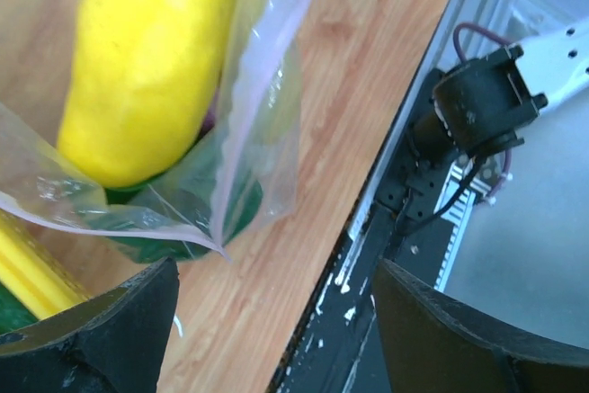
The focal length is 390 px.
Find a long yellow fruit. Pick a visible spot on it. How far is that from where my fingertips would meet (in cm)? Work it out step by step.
Where the fingertips would meet: pixel (275, 265), depth ≈ 14.9 cm
Long yellow fruit: pixel (152, 42), depth ≈ 14.8 cm
Ahead = object depth − fingertip depth = 14.8 − 14.9 = -0.1 cm
Right of the fingertips ≈ -4.7 cm
Down from the fingertips ≈ -8.5 cm
Total distance = √(ahead² + right² + down²) = √((-0.1)² + (-4.7)² + (-8.5)²) = 9.7 cm
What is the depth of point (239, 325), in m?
0.388
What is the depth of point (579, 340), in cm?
47.0
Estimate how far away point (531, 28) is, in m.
0.552
